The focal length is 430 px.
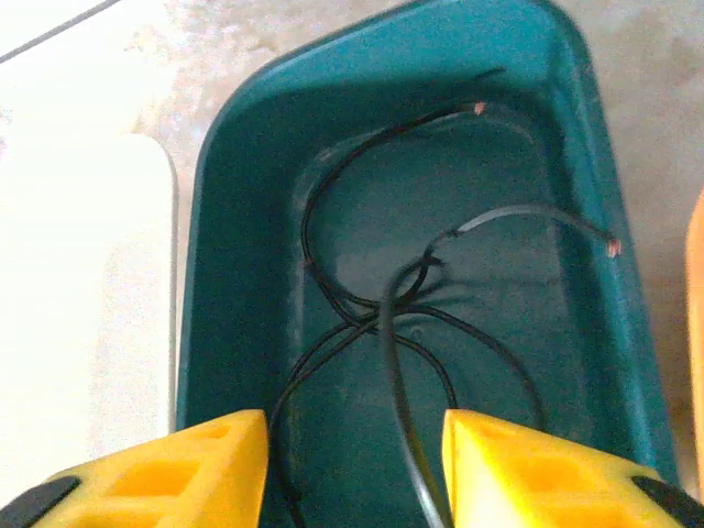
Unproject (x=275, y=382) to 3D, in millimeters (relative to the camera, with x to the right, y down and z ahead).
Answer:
(-39, 58, 219)

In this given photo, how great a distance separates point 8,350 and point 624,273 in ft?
1.461

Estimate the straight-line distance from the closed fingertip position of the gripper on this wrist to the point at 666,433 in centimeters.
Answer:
7.6

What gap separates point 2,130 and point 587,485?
1.990 ft

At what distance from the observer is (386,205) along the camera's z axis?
0.224 m

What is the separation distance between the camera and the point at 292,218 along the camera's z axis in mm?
244

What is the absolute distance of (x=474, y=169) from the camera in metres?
0.206

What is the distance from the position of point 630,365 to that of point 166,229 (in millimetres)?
189

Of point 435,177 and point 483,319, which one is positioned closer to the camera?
point 483,319

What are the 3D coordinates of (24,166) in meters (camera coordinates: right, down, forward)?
(-0.324, -0.101, 0.424)

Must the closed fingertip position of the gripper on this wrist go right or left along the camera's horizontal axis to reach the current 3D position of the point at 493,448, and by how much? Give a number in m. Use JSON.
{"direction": "right", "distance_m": 0.023}

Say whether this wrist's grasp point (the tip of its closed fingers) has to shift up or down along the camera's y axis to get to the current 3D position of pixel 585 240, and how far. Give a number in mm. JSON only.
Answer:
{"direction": "up", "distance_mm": 45}

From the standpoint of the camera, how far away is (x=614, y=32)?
194mm

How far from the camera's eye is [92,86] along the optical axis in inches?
15.67

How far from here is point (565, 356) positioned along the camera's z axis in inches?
6.69

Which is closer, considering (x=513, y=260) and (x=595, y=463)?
(x=595, y=463)

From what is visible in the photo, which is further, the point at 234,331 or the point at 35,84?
the point at 35,84

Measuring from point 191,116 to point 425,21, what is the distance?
21.2cm

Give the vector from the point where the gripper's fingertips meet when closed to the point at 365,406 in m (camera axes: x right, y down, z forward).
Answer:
(0.006, 0.030, 0.112)

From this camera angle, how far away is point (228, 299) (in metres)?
0.200

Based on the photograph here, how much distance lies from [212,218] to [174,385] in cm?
7.6

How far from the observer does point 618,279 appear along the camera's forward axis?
115mm

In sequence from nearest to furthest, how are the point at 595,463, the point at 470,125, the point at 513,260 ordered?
the point at 595,463, the point at 513,260, the point at 470,125

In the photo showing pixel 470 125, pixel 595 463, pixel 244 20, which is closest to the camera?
pixel 595 463

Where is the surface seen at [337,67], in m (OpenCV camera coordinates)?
(-0.007, -0.090, 0.193)

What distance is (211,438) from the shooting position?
0.076m

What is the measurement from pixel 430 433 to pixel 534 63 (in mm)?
158
